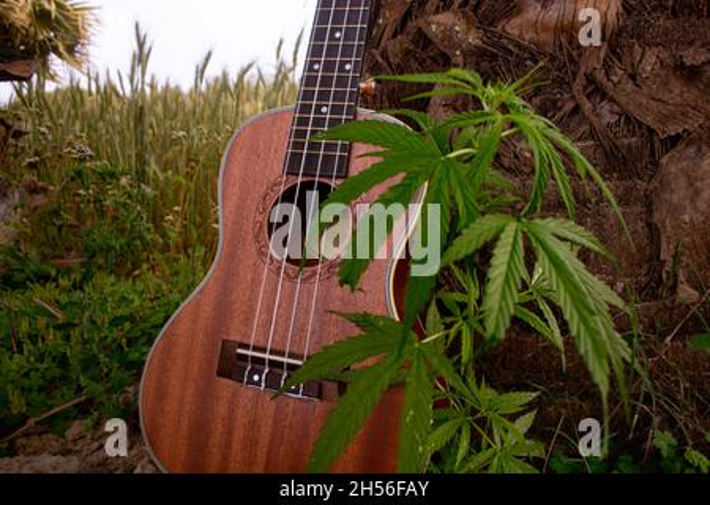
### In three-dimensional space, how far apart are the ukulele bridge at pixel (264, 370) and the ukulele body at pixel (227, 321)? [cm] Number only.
5.1

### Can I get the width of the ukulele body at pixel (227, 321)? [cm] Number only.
17.3

